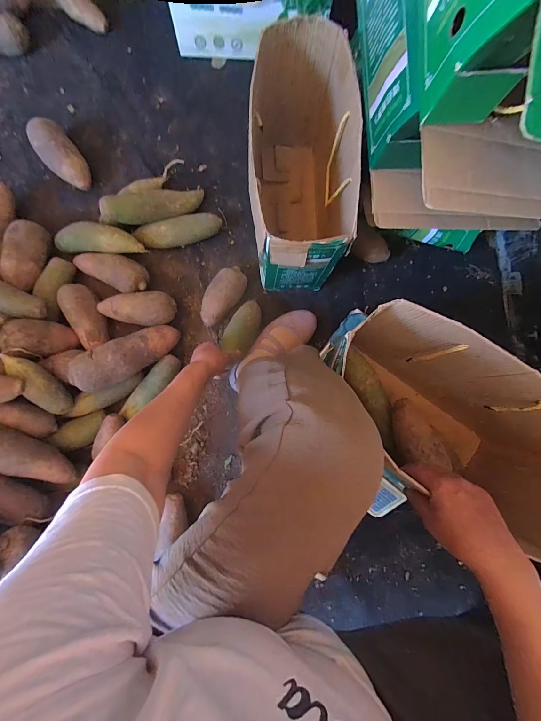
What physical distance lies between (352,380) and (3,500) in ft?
2.117

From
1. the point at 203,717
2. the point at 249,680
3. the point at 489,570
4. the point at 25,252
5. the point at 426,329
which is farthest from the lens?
the point at 25,252

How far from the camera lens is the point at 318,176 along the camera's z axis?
0.728 m

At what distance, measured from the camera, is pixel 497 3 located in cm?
24.8

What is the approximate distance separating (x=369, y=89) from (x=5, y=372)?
764 mm

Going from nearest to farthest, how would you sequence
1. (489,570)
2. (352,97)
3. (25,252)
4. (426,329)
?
(489,570), (426,329), (352,97), (25,252)

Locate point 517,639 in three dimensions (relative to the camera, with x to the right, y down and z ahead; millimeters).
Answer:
(212, 240, 265)

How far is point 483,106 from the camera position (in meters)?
0.328

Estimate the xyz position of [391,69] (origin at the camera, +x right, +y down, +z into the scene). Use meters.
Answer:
(0.158, -0.378, 0.402)

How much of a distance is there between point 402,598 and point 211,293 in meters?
0.777

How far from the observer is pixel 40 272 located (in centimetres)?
66.6

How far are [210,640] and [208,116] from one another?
3.086ft

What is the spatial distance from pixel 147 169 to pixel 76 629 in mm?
844

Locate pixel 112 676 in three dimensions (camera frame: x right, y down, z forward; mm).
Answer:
(-74, 149, 145)

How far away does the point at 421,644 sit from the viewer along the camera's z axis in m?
0.346

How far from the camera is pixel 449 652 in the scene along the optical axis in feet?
1.076

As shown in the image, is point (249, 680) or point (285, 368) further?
point (285, 368)

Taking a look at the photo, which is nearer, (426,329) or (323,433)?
(323,433)

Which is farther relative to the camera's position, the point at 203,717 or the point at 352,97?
the point at 352,97

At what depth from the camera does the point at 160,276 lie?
716 mm

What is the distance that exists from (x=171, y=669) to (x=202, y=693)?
23 mm

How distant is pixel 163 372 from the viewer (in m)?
0.655

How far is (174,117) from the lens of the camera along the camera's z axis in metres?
0.732
